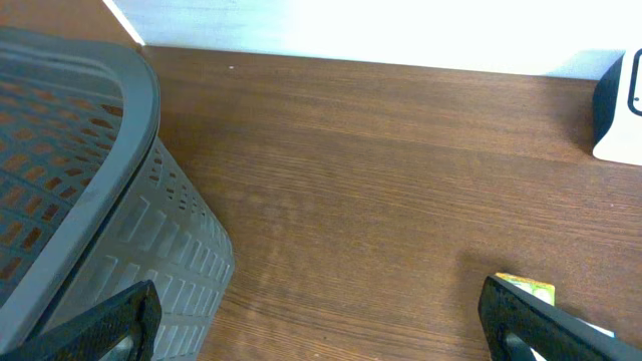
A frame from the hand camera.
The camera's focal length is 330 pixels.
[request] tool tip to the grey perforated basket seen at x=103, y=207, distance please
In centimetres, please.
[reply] 11.2
